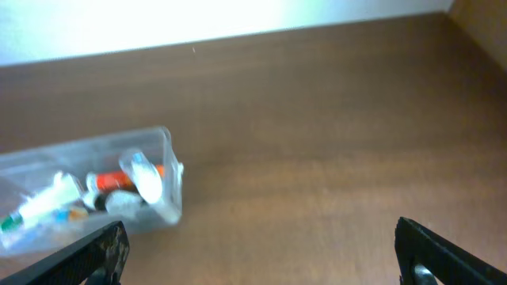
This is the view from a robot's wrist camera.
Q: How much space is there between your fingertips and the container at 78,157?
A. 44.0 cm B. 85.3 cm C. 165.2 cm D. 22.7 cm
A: A. 44.0 cm
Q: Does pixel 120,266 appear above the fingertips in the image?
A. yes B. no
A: B. no
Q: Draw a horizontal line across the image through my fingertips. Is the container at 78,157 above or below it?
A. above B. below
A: A. above
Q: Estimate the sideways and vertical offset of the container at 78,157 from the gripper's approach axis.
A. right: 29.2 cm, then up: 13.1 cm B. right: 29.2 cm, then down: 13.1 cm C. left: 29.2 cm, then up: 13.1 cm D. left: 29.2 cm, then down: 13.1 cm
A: D. left: 29.2 cm, then down: 13.1 cm
